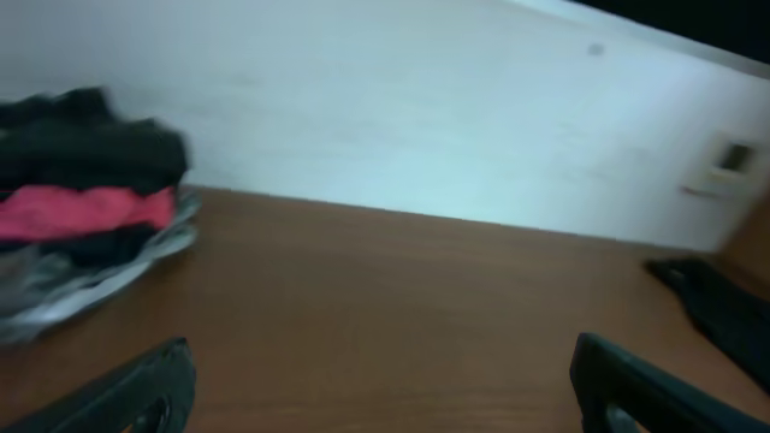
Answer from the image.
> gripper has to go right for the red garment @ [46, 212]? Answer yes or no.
No
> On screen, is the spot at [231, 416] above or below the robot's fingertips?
Below
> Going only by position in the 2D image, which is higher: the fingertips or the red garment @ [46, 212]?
The red garment @ [46, 212]
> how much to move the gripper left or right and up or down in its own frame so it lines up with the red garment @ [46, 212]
0.289 m to the left, 0.069 m down
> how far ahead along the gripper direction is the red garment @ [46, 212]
Approx. 0.226 m
